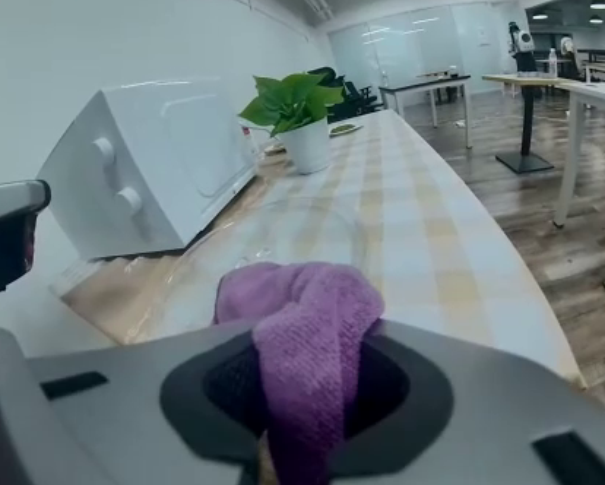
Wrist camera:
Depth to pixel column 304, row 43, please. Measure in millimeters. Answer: Approx. 3041 mm.
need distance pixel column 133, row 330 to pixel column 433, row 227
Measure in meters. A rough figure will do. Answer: Approx. 0.34 m.
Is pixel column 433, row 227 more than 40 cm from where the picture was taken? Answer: No.
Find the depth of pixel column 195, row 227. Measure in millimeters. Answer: Approx. 322 mm.
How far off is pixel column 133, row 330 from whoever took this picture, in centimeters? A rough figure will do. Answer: Approx. 22 cm.
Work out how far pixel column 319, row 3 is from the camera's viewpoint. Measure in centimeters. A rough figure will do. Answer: Approx. 278 cm.
